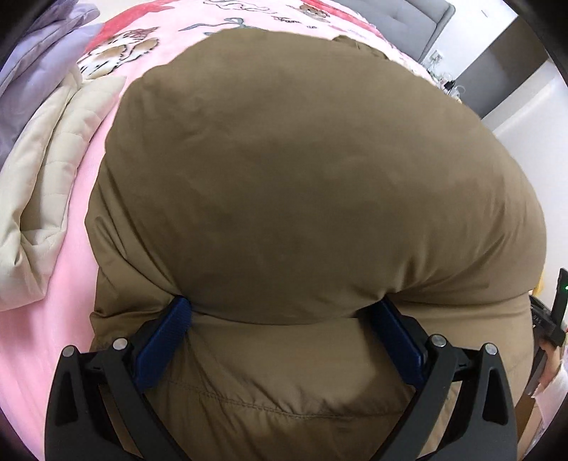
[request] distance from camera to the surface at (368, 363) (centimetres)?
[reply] 8.8 cm.
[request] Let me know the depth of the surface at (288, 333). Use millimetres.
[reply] 101 mm.
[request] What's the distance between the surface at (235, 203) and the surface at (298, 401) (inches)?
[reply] 3.6 in.
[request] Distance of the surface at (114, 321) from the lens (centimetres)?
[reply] 8.8 cm.
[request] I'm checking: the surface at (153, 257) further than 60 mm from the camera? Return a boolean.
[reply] True
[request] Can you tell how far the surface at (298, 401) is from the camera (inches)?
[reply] 3.2 in.
